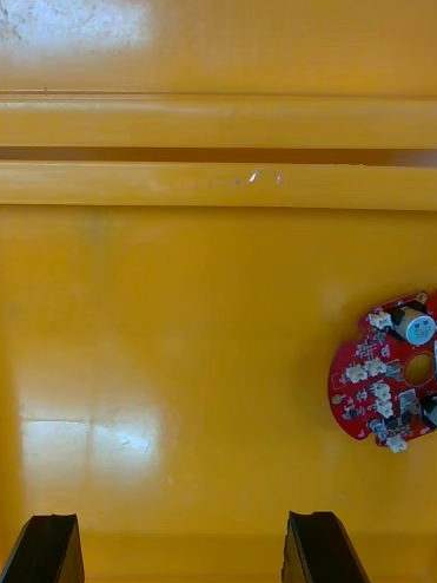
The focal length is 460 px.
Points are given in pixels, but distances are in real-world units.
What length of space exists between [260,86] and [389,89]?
5.9cm

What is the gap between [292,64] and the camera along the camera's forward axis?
8.37 inches

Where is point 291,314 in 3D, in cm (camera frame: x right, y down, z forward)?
(3.9, 1.3, 25.3)

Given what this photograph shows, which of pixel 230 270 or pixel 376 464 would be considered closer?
pixel 230 270

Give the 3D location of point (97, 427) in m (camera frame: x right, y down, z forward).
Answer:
(-0.073, 0.082, 0.271)

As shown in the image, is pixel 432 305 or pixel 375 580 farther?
pixel 375 580

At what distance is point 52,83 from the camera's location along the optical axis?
207mm

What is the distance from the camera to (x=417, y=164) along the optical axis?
0.555 feet

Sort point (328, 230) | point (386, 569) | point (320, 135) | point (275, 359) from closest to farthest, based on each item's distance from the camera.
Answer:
point (320, 135) < point (328, 230) < point (275, 359) < point (386, 569)

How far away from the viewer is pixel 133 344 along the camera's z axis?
0.25 metres

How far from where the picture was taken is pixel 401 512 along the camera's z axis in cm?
30.9

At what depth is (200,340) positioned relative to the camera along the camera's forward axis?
25.5 cm

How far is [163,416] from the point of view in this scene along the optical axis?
27.0cm

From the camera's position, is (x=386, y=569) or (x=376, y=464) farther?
(x=386, y=569)

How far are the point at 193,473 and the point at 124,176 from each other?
200 millimetres

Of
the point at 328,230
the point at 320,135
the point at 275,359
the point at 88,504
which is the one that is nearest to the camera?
the point at 320,135

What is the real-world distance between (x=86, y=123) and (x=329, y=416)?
8.28 inches

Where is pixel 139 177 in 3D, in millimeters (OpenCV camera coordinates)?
(-28, -40, 162)

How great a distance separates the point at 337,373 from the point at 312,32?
164 mm

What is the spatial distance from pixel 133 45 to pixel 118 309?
12.6 cm

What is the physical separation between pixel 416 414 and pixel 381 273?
0.09 metres

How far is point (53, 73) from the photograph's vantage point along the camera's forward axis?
0.21 m

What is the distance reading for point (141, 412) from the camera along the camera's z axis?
0.882 feet
